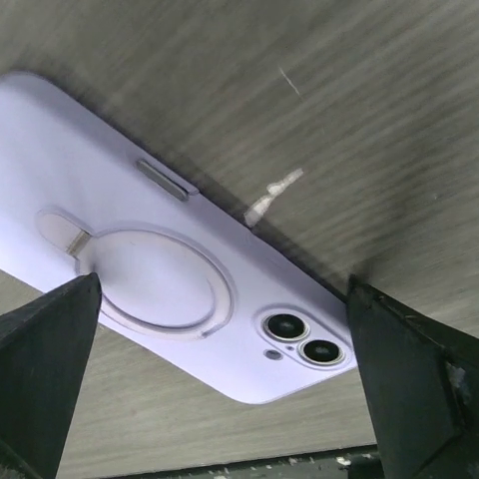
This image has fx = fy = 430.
Relative to the hand, does the phone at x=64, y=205 fall on the left or right?
=> left
What forward distance along the gripper's axis separates the fingertips from the phone? I need it in millimeters.
=> 13
